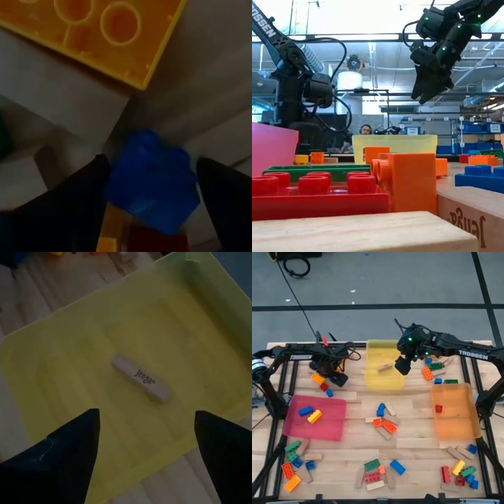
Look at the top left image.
1. Can you confirm the orange brick at (80, 29) lies to the right of the end effector? True or false?
False.
2. how far left or right do the fingers have to go to be in line with the small blue brick at (152, 178)
Give it in m.
Left by 0.004 m.
3. In the wrist cam view, is the orange brick at (80, 29) up or down from where the gripper points, and by how much? Give it in m.
Up by 0.061 m.
